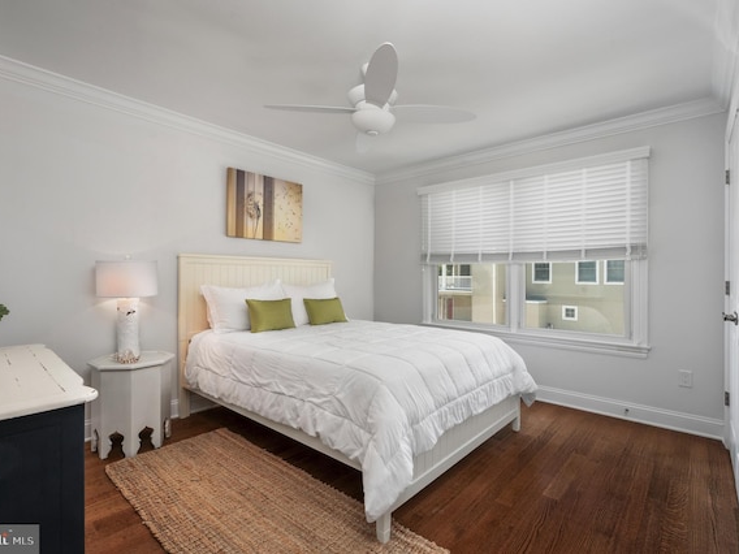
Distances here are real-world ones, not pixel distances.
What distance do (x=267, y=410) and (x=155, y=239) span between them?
5.91 ft

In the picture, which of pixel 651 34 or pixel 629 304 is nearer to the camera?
pixel 651 34

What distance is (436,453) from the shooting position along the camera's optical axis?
2109mm

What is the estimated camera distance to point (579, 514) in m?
1.96

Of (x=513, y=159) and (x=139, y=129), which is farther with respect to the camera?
(x=513, y=159)

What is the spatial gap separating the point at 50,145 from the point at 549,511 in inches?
154

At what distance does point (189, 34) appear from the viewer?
2.15 meters

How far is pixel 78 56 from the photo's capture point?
7.80 ft

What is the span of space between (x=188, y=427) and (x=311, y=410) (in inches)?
60.2

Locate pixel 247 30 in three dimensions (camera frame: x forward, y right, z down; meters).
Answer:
(2.11, -0.69, -1.39)

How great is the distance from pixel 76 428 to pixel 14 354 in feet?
3.28

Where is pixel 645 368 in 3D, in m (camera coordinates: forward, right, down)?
(3.20, 2.33, 0.78)

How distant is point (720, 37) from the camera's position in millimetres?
2137

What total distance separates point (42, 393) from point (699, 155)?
4.27 meters

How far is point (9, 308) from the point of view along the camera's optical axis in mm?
2464

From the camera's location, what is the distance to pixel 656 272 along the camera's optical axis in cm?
316

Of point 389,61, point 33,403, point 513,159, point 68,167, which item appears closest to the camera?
point 33,403

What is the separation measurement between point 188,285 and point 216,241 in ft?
1.70

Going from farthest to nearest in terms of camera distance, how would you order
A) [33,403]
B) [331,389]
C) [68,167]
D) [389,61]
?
[68,167]
[331,389]
[389,61]
[33,403]

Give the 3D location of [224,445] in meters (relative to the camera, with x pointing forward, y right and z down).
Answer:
(2.67, -1.04, 1.21)

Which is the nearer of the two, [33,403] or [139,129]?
[33,403]

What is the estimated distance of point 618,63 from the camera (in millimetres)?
2442

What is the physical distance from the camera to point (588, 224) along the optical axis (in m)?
3.47
